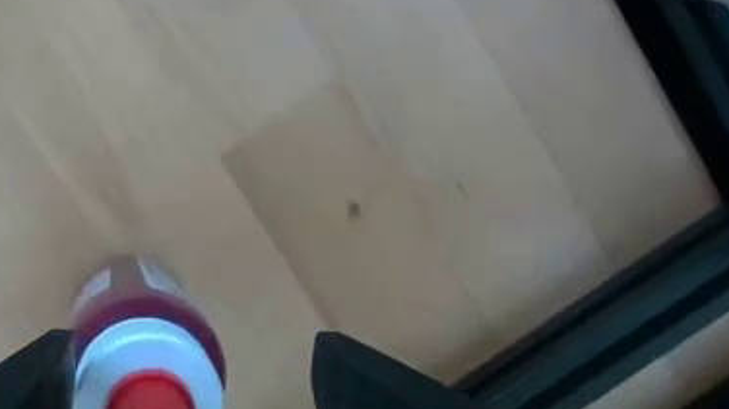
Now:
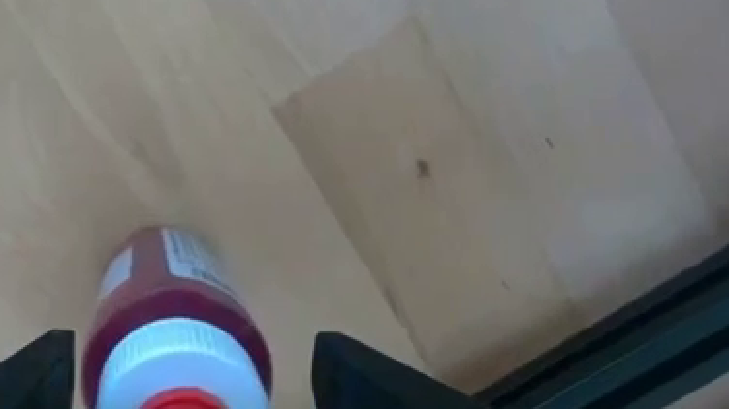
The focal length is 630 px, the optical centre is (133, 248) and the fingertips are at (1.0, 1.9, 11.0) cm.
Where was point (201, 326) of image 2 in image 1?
[168, 326]
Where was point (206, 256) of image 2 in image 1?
[170, 280]
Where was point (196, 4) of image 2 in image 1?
[151, 67]
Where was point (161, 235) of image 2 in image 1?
[136, 258]
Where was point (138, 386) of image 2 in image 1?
[114, 367]
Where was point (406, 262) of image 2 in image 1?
[342, 290]
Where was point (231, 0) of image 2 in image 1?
[181, 65]
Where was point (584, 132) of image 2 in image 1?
[489, 178]
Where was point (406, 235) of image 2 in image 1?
[341, 266]
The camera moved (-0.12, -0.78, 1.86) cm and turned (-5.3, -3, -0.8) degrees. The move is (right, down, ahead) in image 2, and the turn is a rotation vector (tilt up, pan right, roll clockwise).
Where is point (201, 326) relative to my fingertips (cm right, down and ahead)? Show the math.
In image 1: (168, 326)
Lens distortion: small
With the camera's turn undone = (168, 326) rotated by (5.3, 3, 0.8) degrees = (200, 268)
Parallax in y = 268 - 326 = -58 px
Pixels from centre = 268 - 248 = 20 px
Depth = (focal length * move down - pixels from centre * move ahead) / parallax = (630 * (-0.78) - 20 * 1.86) / (-58) = (-491.4 - 37.2) / (-58) = -528.6 / (-58) = 9.1 cm
Right of the camera = (x - centre x) * depth / focal length = (201 - 133) * 9.1 / 630 = 1.0 cm
Down from the camera = (y - centre y) * depth / focal length = (326 - 248) * 9.1 / 630 = 1.1 cm
Offset = (right, down, depth) - fingertips = (1.0, 1.1, 9.1) - (1.0, 1.9, 11.0) = (0.0, -0.8, -1.9) cm
Between the fingers? maybe
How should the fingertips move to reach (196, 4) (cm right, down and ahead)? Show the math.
In image 1: (151, 67)
Lens distortion: small
With the camera's turn undone = (151, 67) rotated by (5.3, 3, 0.8) degrees = (188, 2)
Parallax in x = 188 - 196 = -8 px, too small to triangulate
Depth ~ 17.5 cm
Right of the camera = (x - centre x) * depth / focal length = (196 - 133) * 17.5 / 630 = 1.8 cm
Down from the camera = (y - centre y) * depth / focal length = (4 - 248) * 17.5 / 630 = -6.8 cm
Offset = (right, down, depth) - fingertips = (1.8, -6.8, 17.5) - (1.0, 1.9, 11.0) = (0.8, -8.7, 6.5) cm
Between the fingers? no
